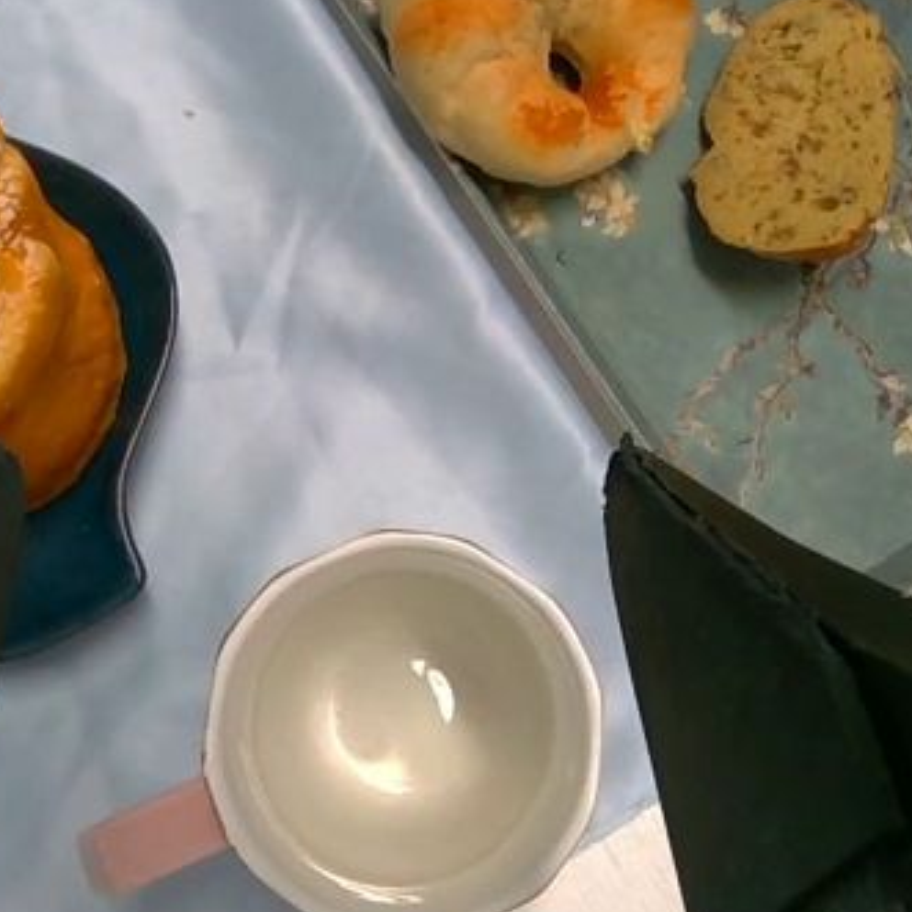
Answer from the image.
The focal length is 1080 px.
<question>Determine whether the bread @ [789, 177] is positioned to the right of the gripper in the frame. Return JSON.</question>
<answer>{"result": true}</answer>
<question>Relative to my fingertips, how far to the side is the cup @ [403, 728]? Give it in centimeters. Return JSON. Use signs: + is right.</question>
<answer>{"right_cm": 1.9}</answer>
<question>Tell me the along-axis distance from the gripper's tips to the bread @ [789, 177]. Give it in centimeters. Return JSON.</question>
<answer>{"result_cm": 17.7}</answer>
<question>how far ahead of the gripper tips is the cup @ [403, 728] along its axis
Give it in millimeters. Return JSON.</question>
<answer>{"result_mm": 34}</answer>
